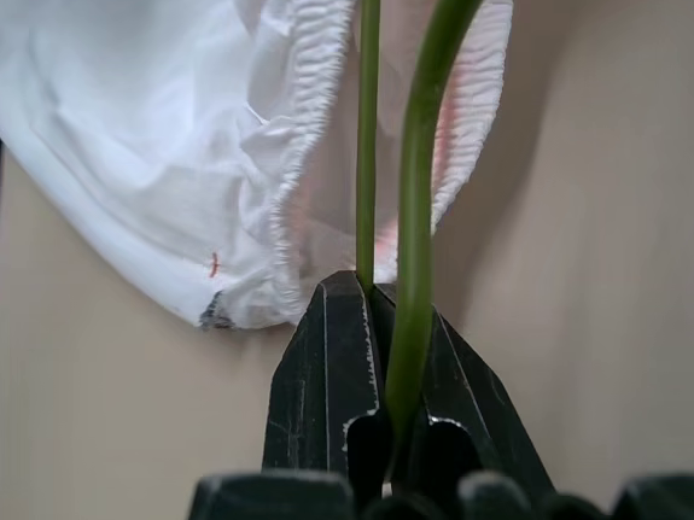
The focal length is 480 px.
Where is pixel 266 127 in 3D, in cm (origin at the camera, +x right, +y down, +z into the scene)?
(-2.0, -3.2, 11.6)

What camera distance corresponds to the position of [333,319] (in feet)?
0.237

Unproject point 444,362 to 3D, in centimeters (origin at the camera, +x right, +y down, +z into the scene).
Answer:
(1.4, 1.4, 6.7)

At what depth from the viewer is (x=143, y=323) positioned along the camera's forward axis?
0.175 meters

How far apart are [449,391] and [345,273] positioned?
0.111 feet

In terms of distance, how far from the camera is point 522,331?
0.431 ft

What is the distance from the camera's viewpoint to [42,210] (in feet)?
0.690

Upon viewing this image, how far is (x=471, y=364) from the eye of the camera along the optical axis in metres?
0.067

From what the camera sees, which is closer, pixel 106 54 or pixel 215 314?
pixel 215 314

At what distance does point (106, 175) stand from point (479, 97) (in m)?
0.156

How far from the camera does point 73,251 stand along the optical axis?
0.647 ft

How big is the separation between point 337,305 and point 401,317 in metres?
0.016

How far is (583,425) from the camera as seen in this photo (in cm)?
12.1

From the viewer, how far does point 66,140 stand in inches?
8.46

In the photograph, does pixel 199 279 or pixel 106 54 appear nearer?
pixel 199 279

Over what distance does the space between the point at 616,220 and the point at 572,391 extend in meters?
0.048

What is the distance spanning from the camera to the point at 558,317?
0.130 metres

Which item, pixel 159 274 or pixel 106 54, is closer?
pixel 159 274

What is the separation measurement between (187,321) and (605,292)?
0.128 meters

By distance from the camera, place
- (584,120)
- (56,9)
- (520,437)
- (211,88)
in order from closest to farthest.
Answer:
(520,437) < (584,120) < (211,88) < (56,9)

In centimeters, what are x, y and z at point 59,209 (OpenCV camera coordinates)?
(-12.4, -2.2, 20.2)

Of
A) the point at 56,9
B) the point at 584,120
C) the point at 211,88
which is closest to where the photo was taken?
the point at 584,120

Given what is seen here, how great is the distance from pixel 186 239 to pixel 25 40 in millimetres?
178
